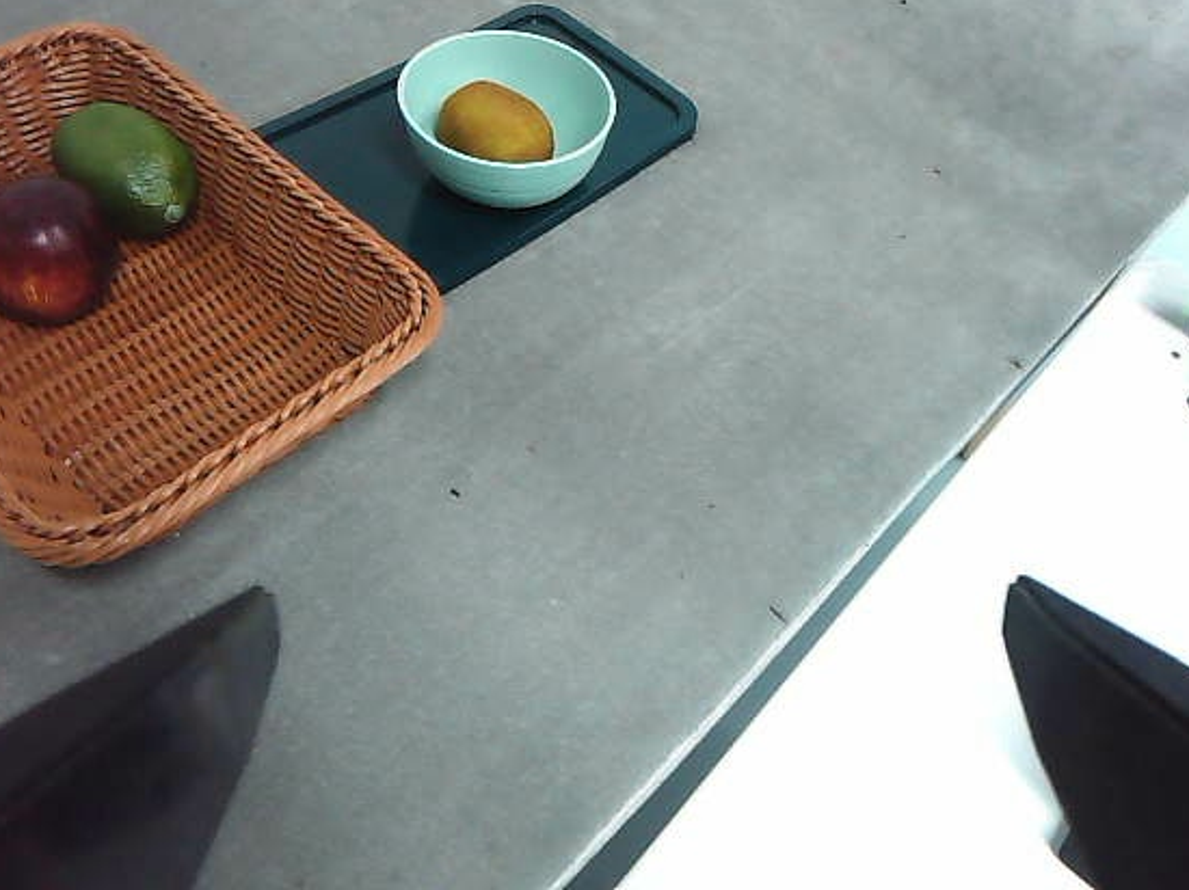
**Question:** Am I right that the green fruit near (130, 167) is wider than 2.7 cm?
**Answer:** yes

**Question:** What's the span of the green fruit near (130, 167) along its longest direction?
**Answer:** 7.3 cm

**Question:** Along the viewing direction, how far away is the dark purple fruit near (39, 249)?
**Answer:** 43.4 cm

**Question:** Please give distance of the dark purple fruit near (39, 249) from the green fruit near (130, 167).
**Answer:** 6.2 cm

